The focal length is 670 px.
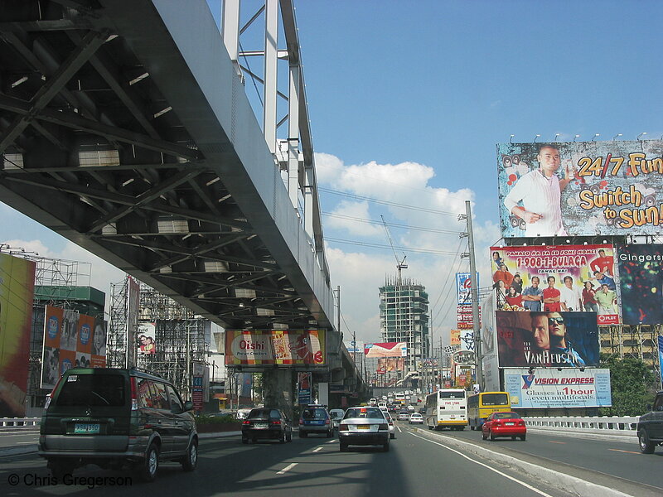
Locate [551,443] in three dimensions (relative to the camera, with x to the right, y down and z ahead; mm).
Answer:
(9060, 8036, 27750)

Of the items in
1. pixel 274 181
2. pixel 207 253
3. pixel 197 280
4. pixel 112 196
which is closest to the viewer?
pixel 112 196

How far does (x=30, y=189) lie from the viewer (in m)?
17.8

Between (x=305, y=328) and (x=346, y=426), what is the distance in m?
27.4

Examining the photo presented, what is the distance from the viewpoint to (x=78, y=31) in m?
10.9

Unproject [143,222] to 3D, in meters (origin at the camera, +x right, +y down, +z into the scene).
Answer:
(-6.17, -0.86, 22.14)

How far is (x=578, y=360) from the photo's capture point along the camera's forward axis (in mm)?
66750

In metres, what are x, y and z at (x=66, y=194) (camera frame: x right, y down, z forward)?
(-7.81, -1.60, 19.89)

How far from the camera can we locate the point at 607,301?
79.8 meters

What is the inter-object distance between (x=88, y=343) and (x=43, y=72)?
5462cm

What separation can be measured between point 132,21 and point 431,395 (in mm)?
48750

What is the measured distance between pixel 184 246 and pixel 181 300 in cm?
1018

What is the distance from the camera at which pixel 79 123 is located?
42.5 ft

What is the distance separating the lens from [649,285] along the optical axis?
3127 inches

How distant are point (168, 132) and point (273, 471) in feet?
25.4

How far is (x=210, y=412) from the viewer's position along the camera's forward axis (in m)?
74.8

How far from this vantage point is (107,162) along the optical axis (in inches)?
615

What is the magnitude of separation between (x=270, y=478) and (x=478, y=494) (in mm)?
4106

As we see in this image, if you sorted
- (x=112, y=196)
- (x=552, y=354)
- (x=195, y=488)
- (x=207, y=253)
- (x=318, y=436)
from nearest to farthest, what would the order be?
(x=195, y=488) < (x=112, y=196) < (x=207, y=253) < (x=318, y=436) < (x=552, y=354)

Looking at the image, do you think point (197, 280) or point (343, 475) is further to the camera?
point (197, 280)

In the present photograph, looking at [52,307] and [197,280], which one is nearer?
[197,280]

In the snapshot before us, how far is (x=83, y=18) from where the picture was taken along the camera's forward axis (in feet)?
31.4

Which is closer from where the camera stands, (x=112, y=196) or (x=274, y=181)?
(x=112, y=196)
